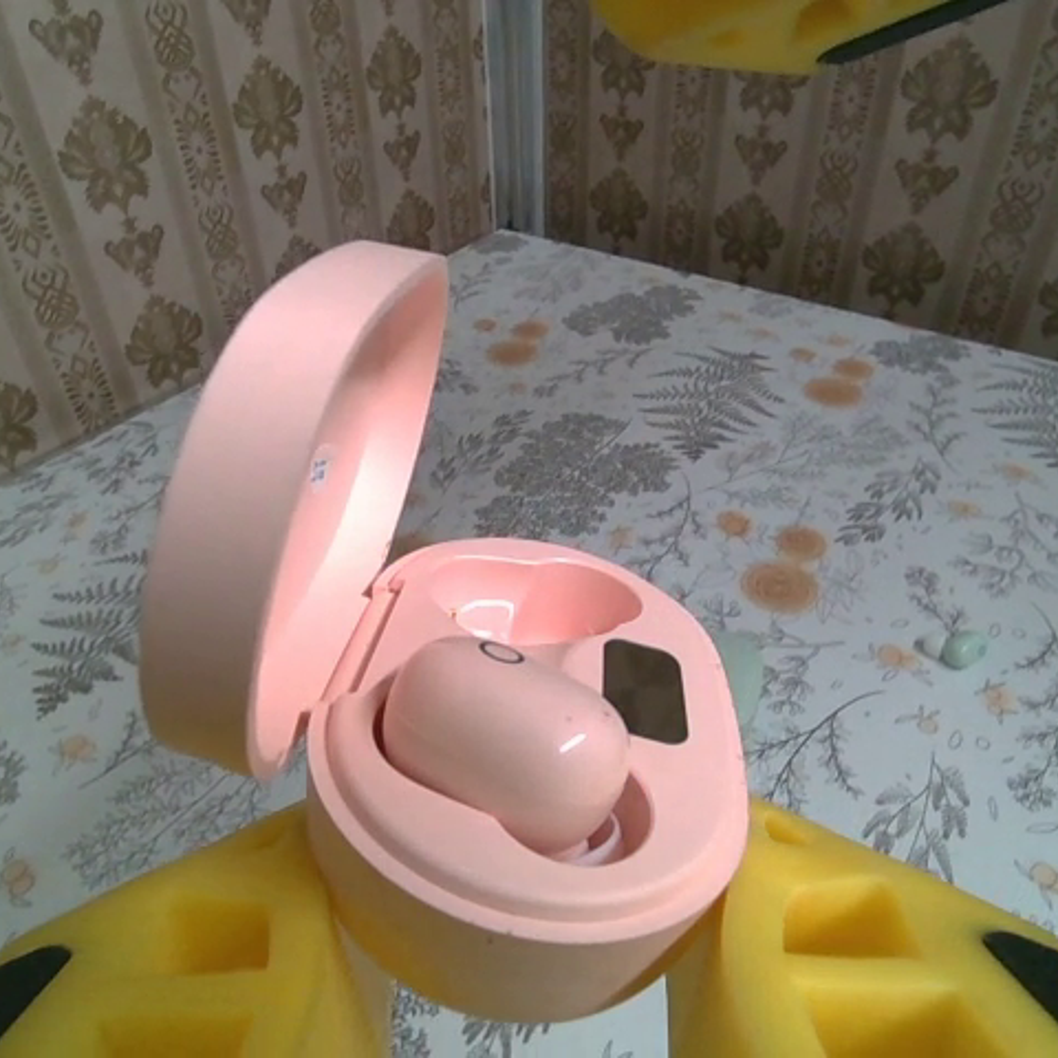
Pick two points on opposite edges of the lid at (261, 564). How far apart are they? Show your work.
True size ~ 4.7 cm
Endpoints: (196, 754), (372, 244)
Apparent size = sqrt((372 - 196)**2 + (754 - 244)**2) = 540 px
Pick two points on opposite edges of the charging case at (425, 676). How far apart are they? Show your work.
True size ~ 5.7 cm
Endpoints: (212, 372), (642, 986)
Apparent size = sqrt((642 - 212)**2 + (986 - 372)**2) = 750 px
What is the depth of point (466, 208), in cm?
88.4
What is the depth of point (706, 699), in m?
0.085
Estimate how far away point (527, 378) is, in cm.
64.0
